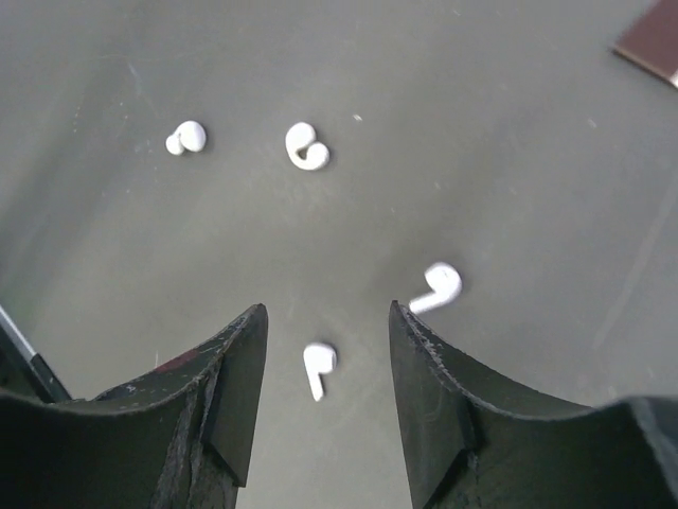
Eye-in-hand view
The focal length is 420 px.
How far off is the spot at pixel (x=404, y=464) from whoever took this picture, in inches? 8.8
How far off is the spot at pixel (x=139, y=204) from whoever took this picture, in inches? 11.7
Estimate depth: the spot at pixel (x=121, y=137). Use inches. 12.1
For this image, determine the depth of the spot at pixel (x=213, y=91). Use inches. 11.1
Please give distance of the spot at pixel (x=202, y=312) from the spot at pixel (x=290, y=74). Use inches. 6.4
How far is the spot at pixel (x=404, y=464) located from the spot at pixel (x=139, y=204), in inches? 9.6
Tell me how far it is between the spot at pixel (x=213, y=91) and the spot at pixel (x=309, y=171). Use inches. 3.7
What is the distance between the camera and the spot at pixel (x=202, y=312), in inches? 10.8
